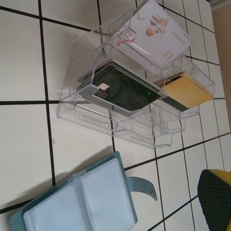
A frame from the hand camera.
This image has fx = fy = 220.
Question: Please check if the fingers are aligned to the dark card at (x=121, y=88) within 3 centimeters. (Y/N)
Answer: N.

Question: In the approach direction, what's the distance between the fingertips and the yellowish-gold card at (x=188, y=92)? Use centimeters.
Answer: About 19.6 centimeters.

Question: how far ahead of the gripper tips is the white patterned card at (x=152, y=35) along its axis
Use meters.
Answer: About 0.164 meters.

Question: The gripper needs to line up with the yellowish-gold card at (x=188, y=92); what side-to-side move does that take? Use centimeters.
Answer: Right 12.8 centimeters.

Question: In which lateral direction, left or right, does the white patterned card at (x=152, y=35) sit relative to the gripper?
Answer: Right.

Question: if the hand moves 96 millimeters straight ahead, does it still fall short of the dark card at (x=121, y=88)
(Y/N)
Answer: Y.

